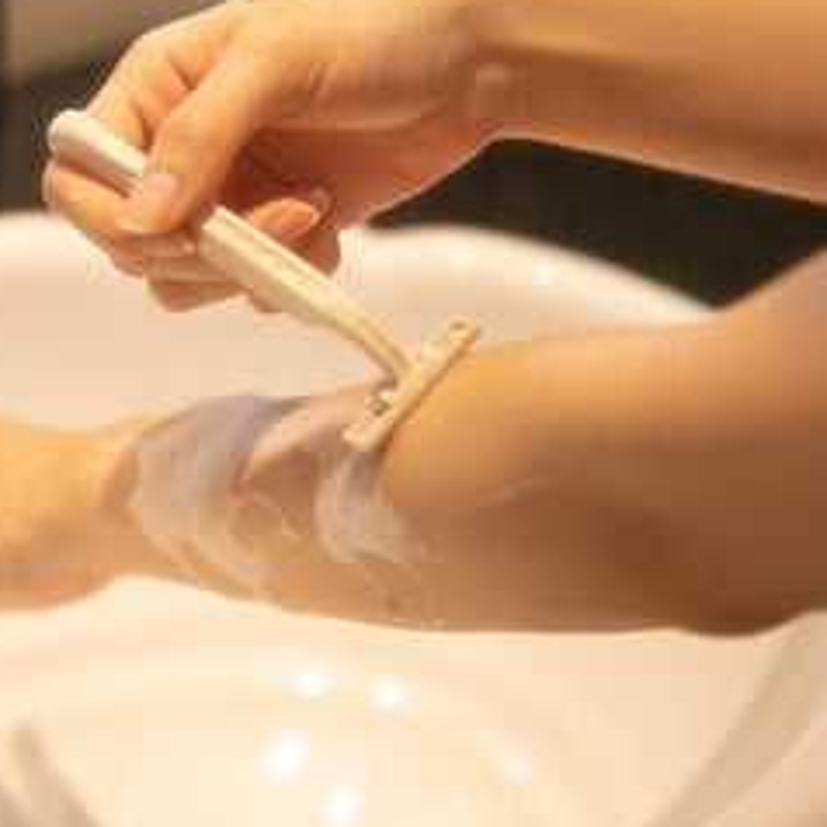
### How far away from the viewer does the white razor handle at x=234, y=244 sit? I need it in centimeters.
That's 107.1 cm.

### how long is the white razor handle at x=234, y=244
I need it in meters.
Best guess, 0.125 m.

